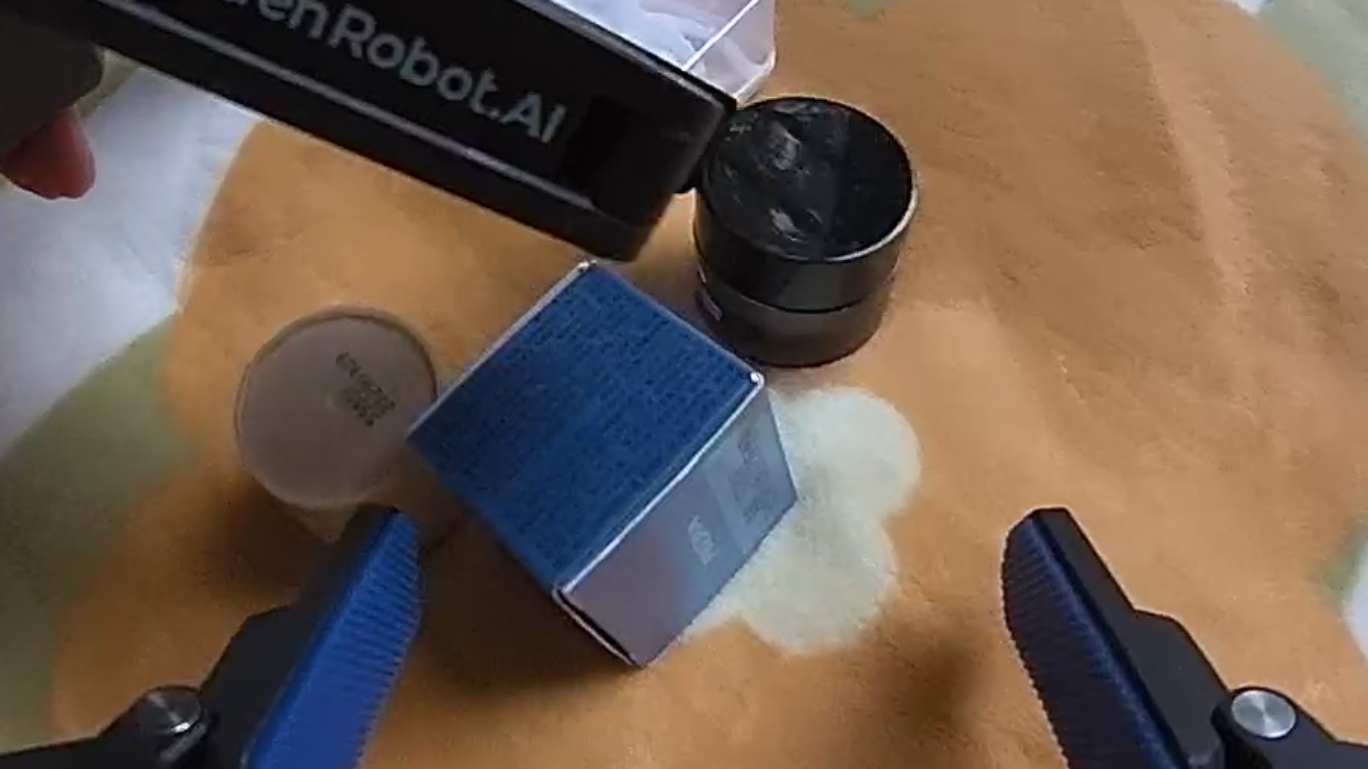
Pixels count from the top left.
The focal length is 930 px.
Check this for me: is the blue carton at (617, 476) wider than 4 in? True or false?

False.

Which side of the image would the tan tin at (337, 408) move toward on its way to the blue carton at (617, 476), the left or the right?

right

